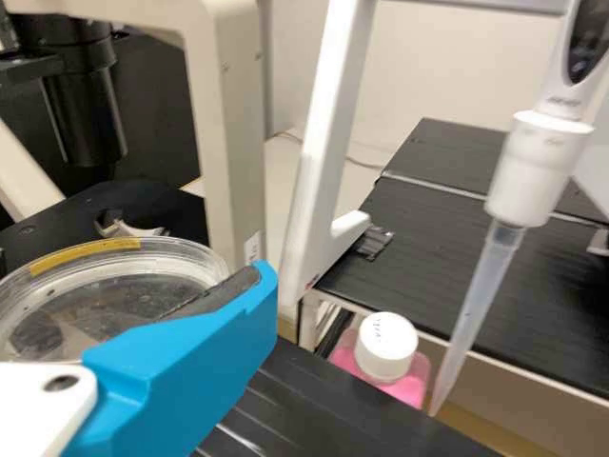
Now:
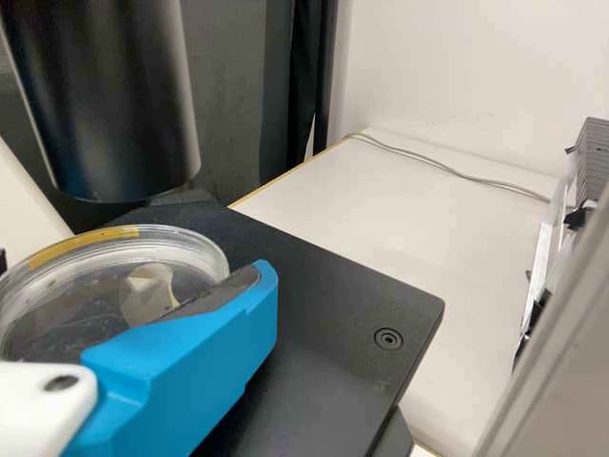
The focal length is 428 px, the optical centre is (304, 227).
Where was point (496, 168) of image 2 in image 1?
[385, 156]
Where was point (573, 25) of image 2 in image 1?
[426, 47]
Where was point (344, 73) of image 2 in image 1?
[271, 84]
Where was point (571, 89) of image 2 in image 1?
[430, 94]
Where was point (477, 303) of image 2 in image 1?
hidden
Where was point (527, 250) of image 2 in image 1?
hidden
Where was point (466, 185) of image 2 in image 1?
[361, 170]
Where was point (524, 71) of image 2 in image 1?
[398, 82]
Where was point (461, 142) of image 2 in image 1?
[361, 137]
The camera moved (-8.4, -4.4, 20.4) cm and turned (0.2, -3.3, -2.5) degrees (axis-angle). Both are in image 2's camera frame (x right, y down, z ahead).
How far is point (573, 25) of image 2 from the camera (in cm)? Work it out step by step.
Match in image 1: (426, 47)
Lens distortion: small
Corrected for the turn = (426, 47) rotated by (-0.2, 3.3, 2.5) degrees = (461, 51)
Shift in x = 461 - 573 = -112 px
Pixels from centre = 461 - 304 = 157 px
Depth = (focal length * move right - pixels from centre * move ahead) / shift = (428 * (-8.4) - 157 * 20.4) / (-112) = (-3595.2 - 3202.8) / (-112) = -6798 / (-112) = 60.7 cm
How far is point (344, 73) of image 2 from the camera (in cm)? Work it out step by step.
Match in image 1: (271, 84)
Lens distortion: small
Corrected for the turn = (271, 84) rotated by (-0.2, 3.3, 2.5) degrees = (302, 85)
Shift in x = 302 - 344 = -42 px
Pixels from centre = 302 - 304 = -2 px
Depth = (focal length * move right - pixels from centre * move ahead) / shift = (428 * (-8.4) - (-2) * 20.4) / (-42) = (-3595.2 - (-40.8)) / (-42) = -3554.4 / (-42) = 84.6 cm
